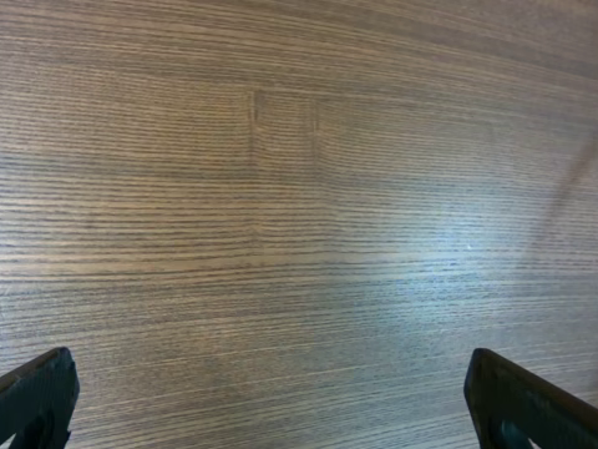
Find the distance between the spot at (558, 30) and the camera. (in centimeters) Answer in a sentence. The z-distance from the camera to the spot at (558, 30) is 32.5 cm.
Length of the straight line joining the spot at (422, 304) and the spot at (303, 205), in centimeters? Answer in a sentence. In the real scene, the spot at (422, 304) and the spot at (303, 205) are separated by 9.2 cm, point to point.
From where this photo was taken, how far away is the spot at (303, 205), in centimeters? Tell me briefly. The spot at (303, 205) is at a depth of 21.6 cm.
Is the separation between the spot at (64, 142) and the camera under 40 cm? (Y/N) Y.
